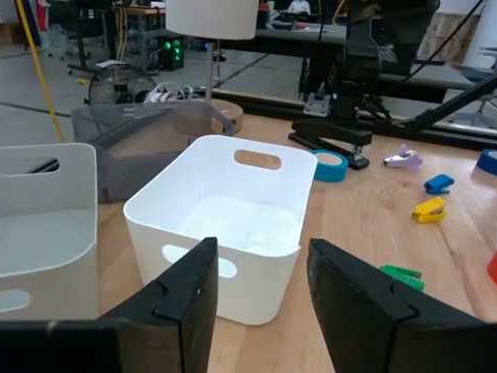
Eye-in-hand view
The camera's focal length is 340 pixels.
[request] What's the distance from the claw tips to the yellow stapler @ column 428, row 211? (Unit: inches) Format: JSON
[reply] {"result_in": 15.0}
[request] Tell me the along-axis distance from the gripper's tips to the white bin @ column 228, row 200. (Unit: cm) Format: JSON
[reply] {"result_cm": 29.8}
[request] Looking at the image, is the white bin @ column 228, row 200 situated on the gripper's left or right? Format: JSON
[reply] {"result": "left"}
